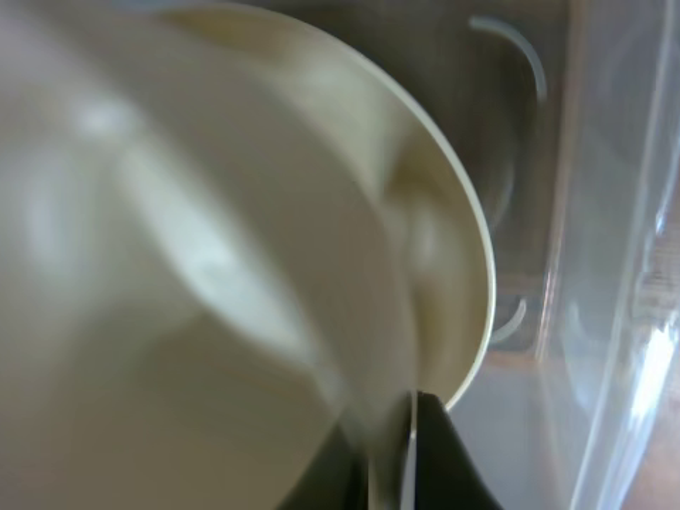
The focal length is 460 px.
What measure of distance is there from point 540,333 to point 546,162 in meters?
0.084

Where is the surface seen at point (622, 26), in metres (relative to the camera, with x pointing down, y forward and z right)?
(-0.079, 0.148, 0.097)

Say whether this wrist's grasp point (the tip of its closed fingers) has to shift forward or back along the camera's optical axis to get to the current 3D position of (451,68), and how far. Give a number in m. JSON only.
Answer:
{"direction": "forward", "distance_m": 0.078}

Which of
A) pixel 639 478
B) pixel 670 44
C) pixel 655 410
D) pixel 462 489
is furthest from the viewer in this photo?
pixel 639 478

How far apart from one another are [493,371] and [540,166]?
0.360 feet

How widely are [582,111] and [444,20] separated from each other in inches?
2.43

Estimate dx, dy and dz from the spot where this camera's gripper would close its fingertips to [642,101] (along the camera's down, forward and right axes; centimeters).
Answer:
(-9.0, 6.1, 10.1)

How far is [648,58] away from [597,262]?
3.20 inches

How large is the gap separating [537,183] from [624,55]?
0.054 meters

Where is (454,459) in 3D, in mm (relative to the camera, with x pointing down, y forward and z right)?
(30, 66, 17)

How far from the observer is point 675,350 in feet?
0.635

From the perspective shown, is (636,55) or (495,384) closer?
(636,55)

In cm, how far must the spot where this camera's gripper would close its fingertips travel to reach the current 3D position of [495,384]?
16.1

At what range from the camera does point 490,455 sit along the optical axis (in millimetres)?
260

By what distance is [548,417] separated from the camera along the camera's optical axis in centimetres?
23.3

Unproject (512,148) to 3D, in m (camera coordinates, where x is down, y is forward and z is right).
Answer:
(-0.043, 0.178, 0.069)

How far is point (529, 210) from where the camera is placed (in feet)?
0.614

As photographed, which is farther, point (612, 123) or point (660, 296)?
point (660, 296)

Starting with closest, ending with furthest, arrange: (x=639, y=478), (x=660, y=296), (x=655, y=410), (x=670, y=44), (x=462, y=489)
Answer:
(x=462, y=489) → (x=670, y=44) → (x=660, y=296) → (x=655, y=410) → (x=639, y=478)

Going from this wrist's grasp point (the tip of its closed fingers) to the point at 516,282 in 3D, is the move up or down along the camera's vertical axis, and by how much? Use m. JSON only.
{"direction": "up", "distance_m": 0.022}

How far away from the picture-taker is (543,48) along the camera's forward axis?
159mm

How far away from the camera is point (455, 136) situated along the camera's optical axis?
183 millimetres

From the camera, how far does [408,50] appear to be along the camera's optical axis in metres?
0.174

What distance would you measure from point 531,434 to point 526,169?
15.0cm

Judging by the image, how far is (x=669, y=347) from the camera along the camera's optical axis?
194 millimetres

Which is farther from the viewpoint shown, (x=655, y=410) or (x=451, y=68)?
(x=655, y=410)

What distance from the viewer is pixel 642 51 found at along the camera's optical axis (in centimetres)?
14.9
